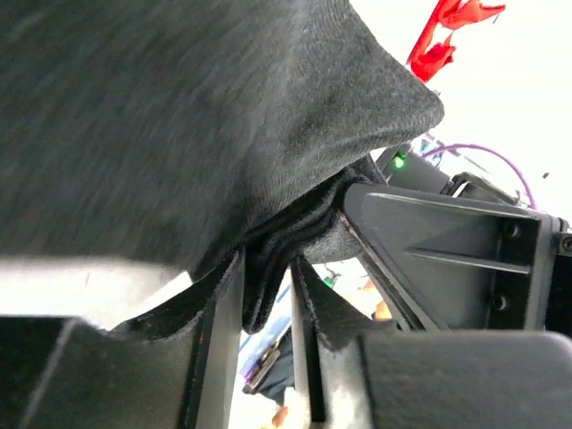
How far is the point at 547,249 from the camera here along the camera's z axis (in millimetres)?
148

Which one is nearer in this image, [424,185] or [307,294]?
[307,294]

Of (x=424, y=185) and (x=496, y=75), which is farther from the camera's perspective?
(x=496, y=75)

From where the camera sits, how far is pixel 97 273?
0.306 feet

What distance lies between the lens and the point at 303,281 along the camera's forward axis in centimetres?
11.1

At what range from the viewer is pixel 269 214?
0.153 m

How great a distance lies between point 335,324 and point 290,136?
0.084m

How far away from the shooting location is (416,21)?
19.4 centimetres

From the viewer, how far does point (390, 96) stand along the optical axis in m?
0.143

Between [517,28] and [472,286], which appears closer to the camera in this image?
[472,286]

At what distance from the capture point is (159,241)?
112 mm

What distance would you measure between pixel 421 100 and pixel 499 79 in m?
0.533

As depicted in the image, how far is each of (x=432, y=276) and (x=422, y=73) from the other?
14.3 cm

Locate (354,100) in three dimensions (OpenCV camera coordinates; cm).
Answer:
(2.6, -4.4, 14.3)

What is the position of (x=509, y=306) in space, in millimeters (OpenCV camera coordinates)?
(91, 38, 152)

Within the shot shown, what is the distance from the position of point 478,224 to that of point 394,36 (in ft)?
0.328

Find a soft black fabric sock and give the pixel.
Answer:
(169, 124)

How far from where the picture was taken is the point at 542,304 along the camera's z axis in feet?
0.484
